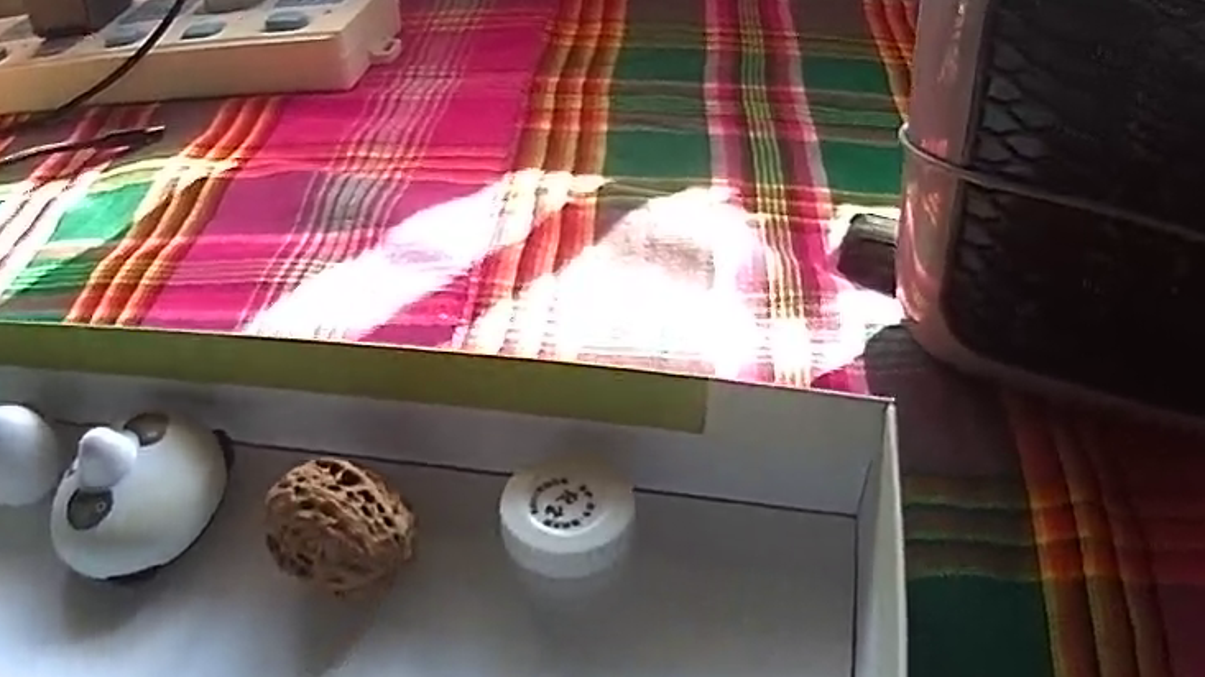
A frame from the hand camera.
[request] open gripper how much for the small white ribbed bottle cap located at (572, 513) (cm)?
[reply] roughly 2.6 cm
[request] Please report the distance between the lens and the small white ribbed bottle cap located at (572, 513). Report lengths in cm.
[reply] 19.7 cm, roughly.
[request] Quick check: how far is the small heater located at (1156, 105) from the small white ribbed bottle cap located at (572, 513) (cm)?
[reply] Roughly 14.9 cm in a straight line.
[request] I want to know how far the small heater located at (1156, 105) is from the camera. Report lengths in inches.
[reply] Close to 6.6 in.
